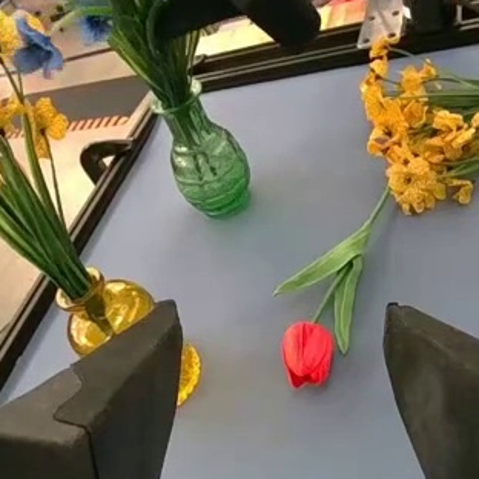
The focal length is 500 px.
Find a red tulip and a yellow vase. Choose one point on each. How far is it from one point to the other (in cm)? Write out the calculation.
Red tulip: at (307, 340), depth ~ 34.1 cm
Yellow vase: at (114, 304), depth ~ 32.7 cm
Offset in the image plane ~ 13.2 cm
Depth offset = 34.1 - 32.7 = 1.4 cm
Straight-line distance = sqrt(offset in the image plane**2 + depth offset**2) = sqrt(13.2**2 + 1.4**2) = 13.3 cm
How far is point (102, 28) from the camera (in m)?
0.351
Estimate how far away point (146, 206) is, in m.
0.568
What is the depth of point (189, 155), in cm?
45.7
